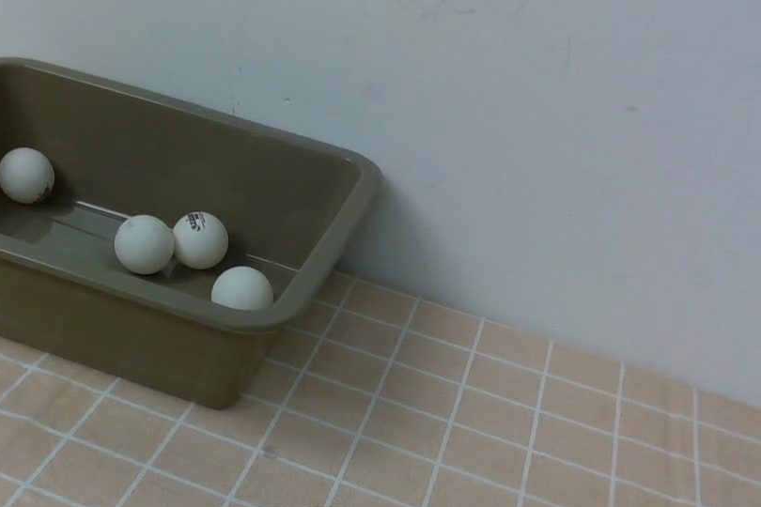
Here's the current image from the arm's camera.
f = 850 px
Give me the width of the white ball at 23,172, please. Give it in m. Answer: 0.04 metres
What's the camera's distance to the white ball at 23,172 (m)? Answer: 0.61 metres
